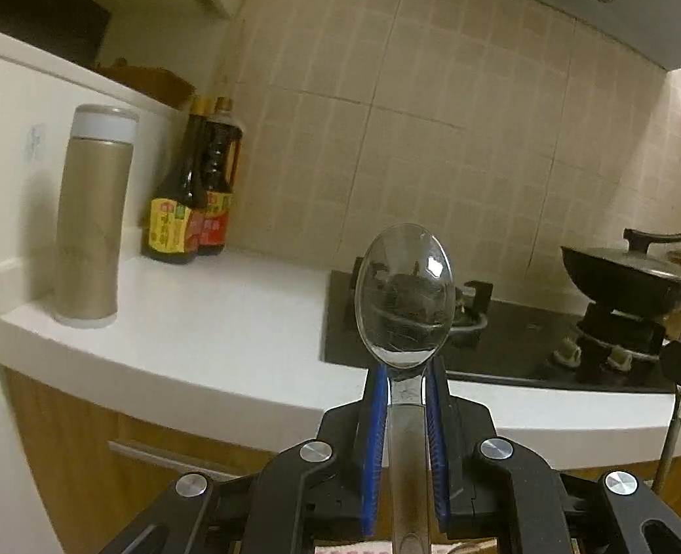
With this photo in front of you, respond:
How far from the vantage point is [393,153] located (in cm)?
84.2

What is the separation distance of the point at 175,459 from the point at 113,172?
0.263 meters

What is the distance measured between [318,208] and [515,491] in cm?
82.7

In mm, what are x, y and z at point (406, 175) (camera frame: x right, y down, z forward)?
(141, -221, 852)

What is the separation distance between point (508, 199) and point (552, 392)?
0.586 meters

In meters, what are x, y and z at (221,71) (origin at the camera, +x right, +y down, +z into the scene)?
(-0.283, -0.451, 0.796)

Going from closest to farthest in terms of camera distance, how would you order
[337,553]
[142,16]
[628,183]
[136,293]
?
1. [337,553]
2. [136,293]
3. [142,16]
4. [628,183]

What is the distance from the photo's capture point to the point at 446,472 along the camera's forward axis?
0.246ft

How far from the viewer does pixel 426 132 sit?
831mm

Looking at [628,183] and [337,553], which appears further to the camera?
[628,183]

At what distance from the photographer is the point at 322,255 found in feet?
2.905

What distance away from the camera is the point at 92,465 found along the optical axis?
0.333 meters

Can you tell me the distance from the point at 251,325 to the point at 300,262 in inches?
15.81

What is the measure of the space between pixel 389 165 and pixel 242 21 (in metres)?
0.489

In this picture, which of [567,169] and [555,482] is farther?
[567,169]

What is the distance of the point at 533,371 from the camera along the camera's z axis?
0.434 m

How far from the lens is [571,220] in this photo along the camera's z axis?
2.867ft

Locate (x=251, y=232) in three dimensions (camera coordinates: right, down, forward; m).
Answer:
(-0.198, -0.097, 0.872)

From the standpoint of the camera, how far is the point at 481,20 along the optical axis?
2.530ft

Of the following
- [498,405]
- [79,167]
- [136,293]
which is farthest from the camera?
[136,293]

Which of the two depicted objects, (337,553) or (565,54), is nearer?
(337,553)

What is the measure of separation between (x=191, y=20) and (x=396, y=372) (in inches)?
37.48

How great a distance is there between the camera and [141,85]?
24.37 inches
